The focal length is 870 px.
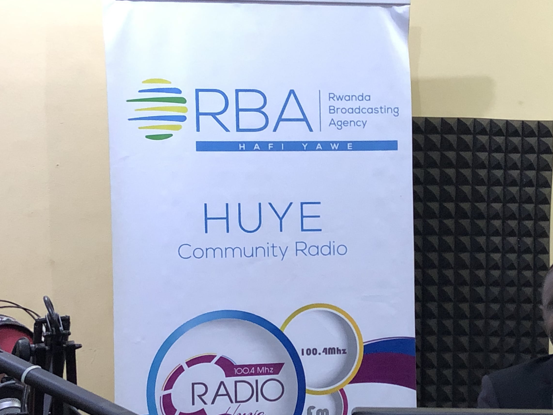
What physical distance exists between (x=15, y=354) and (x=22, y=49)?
79.3 inches

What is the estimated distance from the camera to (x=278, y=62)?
8.78 feet

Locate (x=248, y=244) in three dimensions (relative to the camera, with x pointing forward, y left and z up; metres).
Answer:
(2.63, 0.08, -0.11)

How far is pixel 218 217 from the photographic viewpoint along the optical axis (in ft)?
8.62

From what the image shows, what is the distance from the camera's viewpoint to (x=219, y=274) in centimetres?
261

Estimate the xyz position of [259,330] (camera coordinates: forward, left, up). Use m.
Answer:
(2.61, 0.05, -0.37)

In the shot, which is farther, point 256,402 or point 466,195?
point 466,195

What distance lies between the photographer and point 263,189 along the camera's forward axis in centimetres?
264

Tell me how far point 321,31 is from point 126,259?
907 mm

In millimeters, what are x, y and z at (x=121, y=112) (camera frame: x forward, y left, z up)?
(2638, 454, 278)

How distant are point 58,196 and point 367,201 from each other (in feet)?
3.50

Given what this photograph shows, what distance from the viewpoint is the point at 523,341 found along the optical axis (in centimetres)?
296

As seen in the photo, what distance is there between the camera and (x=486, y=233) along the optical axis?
3.03 meters

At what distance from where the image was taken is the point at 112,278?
296cm

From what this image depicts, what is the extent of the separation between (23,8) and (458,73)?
4.96 ft

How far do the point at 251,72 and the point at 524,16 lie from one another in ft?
3.67

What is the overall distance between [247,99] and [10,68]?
2.94ft

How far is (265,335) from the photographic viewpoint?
2.61 meters

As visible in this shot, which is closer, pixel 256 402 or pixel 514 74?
pixel 256 402

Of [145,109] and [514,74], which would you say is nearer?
[145,109]

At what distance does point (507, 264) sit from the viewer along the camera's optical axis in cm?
302
